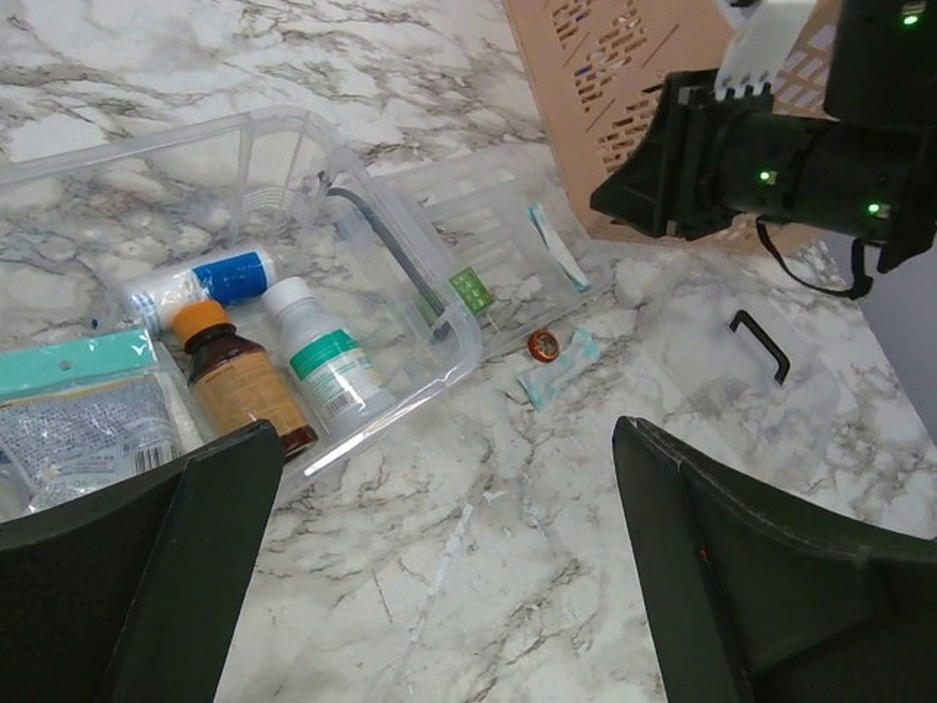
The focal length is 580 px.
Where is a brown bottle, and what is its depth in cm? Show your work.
Location: (236, 381)
Edge pixels: (200, 405), (270, 362)
Size in the image = sqrt((270 - 200)^2 + (405 - 362)^2) = 82 px
True size: about 4.1 cm
Distance = focal length * true size / size in the image = 580 * 4.1 / 82 = 29.0 cm
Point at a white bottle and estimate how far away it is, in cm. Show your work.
Location: (337, 377)
Edge pixels: (291, 374), (351, 334)
Size in the image = sqrt((351 - 291)^2 + (374 - 334)^2) = 72 px
True size: about 4.1 cm
Distance = focal length * true size / size in the image = 580 * 4.1 / 72 = 33.0 cm
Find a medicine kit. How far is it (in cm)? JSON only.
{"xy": [281, 286], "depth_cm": 34.1}
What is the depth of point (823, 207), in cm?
29.4
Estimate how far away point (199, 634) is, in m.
0.105
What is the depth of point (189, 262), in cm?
32.4
